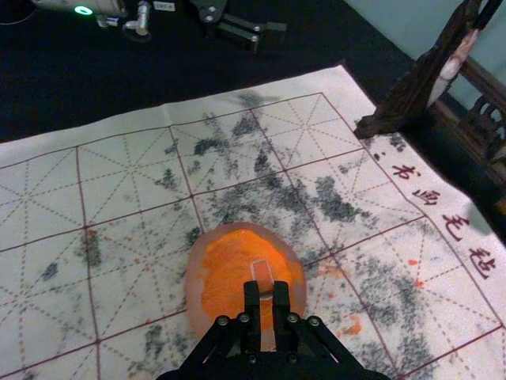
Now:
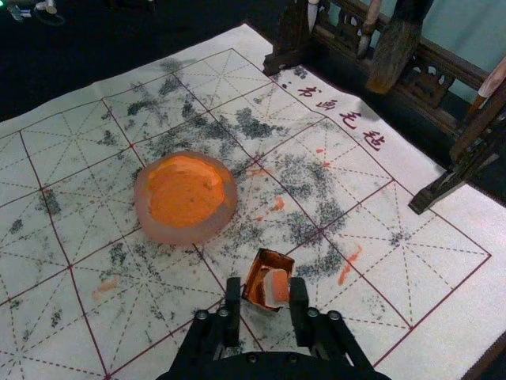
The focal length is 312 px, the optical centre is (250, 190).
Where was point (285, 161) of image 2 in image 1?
[369, 267]
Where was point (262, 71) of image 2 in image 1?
[353, 131]
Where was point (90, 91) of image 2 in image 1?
[158, 113]
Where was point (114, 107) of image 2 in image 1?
[180, 140]
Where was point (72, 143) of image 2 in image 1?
[128, 177]
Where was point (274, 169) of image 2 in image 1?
[354, 274]
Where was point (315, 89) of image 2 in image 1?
[413, 169]
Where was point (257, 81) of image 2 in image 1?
[345, 144]
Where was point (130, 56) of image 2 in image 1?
[208, 78]
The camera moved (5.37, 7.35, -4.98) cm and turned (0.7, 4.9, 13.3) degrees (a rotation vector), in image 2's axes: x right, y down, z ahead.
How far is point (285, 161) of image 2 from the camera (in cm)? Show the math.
Same point in image 1: (369, 267)
Lens distortion: small
Without the rotation = (369, 267) rotated by (-0.7, -4.9, -13.3) degrees = (354, 243)
Shift in y = 243 − 161 = 82 px
Pixels from centre = 243 − 190 = 53 px
Depth = (focal length × move down − pixels from centre × move ahead) / shift = (312 × 7.35 − 53 × (-4.98)) / 82 = (2293.2 − (-263.94)) / 82 = 2557.14 / 82 = 31.2 cm
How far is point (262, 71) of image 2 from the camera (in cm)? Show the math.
Same point in image 1: (353, 131)
Lens distortion: small
Without the rotation = (353, 131) rotated by (-0.7, -4.9, -13.3) degrees = (309, 118)
Shift in x = 309 − 262 = 47 px
Pixels from centre = 309 − 250 = 59 px
Depth = (focal length × move right − pixels from centre × move ahead) / shift = (312 × 5.37 − 59 × (-4.98)) / 47 = (1675.44 − (-293.82)) / 47 = 1969.26 / 47 = 41.9 cm
